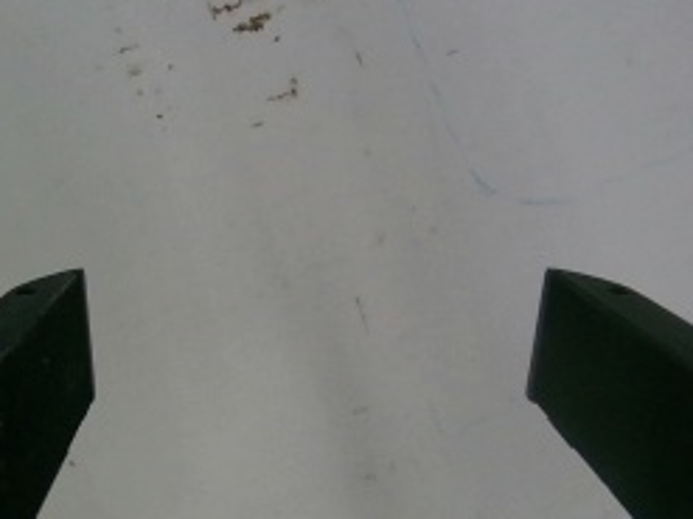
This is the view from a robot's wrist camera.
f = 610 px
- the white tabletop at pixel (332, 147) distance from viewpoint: 25.8 centimeters
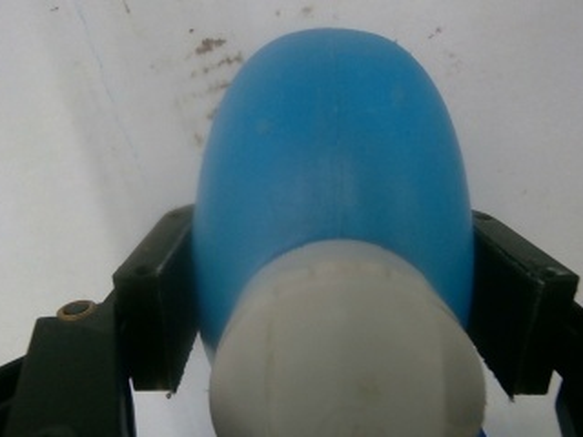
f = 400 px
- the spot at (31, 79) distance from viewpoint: 21.8 centimeters
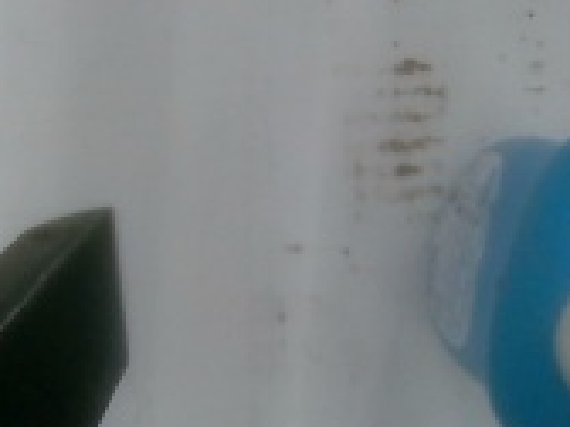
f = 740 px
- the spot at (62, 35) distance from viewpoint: 33.7 centimeters
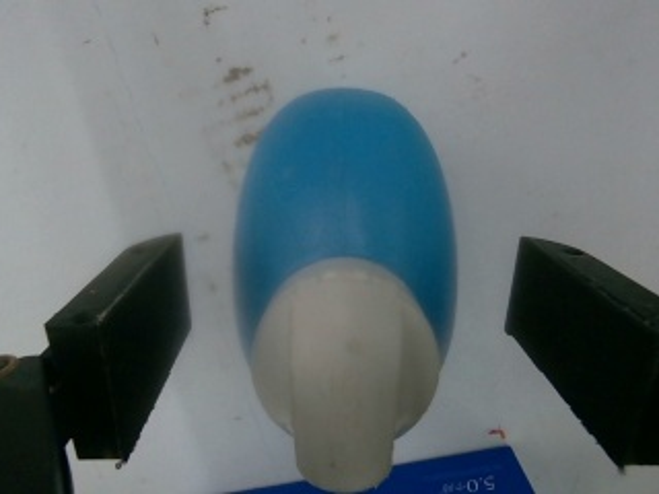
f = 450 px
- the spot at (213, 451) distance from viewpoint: 30.4 centimeters
